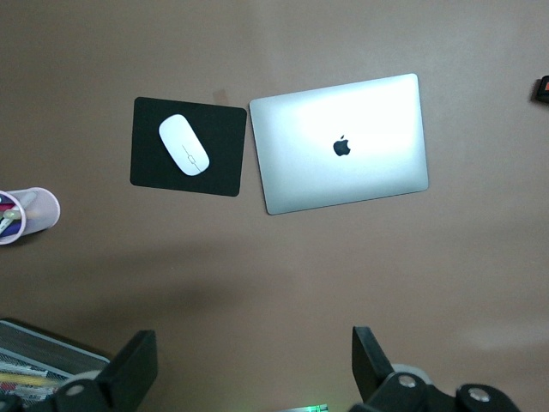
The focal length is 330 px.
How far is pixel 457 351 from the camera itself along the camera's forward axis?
0.662 metres

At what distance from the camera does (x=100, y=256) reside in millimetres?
641

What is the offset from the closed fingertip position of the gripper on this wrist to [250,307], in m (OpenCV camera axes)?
(-0.041, 0.130, 0.489)

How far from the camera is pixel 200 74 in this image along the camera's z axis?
0.592 meters

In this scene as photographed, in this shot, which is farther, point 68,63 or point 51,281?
point 51,281

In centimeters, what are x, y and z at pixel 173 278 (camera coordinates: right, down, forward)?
(-20.2, 13.4, 64.6)

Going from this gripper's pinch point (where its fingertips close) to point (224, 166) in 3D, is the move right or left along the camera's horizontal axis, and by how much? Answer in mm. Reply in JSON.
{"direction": "left", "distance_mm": 87}

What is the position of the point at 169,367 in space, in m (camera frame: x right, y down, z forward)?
(-0.219, 0.322, 0.672)

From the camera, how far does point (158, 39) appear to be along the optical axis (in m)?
0.585

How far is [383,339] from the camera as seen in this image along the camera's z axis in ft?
2.165

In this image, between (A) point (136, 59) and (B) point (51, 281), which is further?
(B) point (51, 281)

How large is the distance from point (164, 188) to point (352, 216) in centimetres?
35.8

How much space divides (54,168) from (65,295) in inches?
9.83

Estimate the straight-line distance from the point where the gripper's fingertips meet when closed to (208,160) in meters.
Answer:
0.478

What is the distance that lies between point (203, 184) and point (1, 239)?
0.348m

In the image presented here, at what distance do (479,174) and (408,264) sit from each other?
8.34 inches

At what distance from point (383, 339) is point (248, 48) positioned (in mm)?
609

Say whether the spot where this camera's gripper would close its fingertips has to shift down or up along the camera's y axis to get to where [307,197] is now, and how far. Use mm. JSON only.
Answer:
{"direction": "up", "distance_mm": 84}

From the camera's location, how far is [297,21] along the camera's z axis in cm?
57.9

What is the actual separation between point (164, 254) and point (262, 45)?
1.401 ft

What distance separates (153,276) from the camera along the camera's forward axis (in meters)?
0.646

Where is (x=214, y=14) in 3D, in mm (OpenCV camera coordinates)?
(-109, -343, 578)

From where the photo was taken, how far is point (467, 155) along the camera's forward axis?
60.9 cm

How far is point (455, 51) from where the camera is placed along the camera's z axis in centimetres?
58.4
